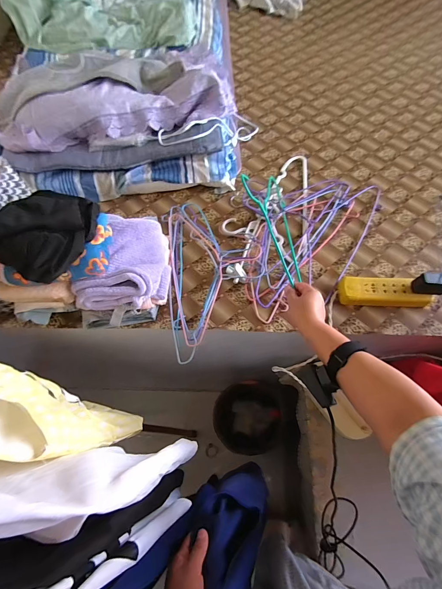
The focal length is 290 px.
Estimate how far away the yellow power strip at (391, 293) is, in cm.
66.2
